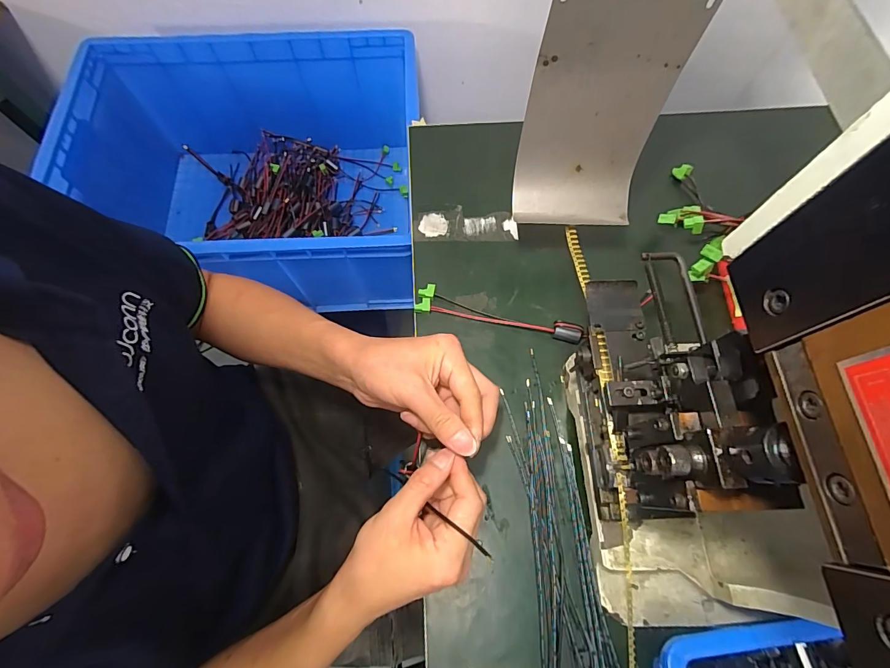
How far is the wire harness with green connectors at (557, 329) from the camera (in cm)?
44.3
